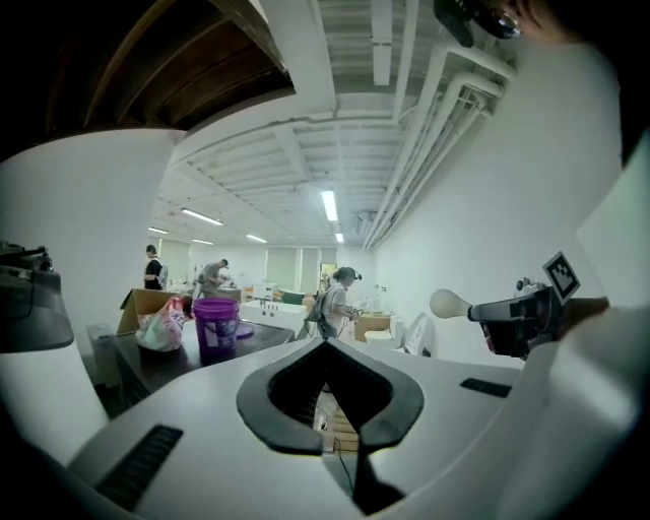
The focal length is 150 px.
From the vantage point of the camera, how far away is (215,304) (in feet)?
1.734

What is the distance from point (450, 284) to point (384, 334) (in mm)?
1523

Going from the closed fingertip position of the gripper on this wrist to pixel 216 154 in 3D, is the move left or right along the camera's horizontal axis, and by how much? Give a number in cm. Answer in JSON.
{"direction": "left", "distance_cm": 144.0}

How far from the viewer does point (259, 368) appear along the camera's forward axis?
0.211ft

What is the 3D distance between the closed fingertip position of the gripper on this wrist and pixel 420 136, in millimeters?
1628

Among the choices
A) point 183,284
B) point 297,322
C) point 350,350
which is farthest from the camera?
point 183,284

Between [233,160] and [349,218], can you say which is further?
[349,218]

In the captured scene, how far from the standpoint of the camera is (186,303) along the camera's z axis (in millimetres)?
1020

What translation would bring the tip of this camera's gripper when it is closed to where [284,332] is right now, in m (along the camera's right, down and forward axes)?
(-0.189, 0.284, 0.575)

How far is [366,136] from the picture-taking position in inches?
54.04

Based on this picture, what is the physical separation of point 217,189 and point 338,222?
9.232 feet

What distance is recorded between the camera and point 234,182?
2.318 meters

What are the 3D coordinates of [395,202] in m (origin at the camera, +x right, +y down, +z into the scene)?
(1.095, -0.899, 2.117)

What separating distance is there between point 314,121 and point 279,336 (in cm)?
151.2

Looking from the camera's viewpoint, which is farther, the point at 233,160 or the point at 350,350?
the point at 233,160

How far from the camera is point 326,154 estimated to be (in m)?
1.739

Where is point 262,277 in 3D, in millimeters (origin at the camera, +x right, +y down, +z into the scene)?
(-2145, 562, 5241)

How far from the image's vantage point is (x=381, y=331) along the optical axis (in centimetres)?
250.3

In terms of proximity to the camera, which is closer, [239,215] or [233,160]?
[233,160]

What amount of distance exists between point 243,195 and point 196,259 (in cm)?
359.6

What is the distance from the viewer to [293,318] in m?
2.938

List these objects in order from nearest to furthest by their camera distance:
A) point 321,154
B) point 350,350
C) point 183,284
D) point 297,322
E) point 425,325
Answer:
point 350,350 → point 425,325 → point 321,154 → point 297,322 → point 183,284

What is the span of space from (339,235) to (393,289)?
2.232 meters

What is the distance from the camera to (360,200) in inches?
112.03

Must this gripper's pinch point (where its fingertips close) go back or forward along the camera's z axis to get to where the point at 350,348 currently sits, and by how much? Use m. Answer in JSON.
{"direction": "back", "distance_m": 0.022}

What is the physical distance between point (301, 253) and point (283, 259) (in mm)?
664

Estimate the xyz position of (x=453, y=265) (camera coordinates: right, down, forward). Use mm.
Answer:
(1225, 34, 1194)
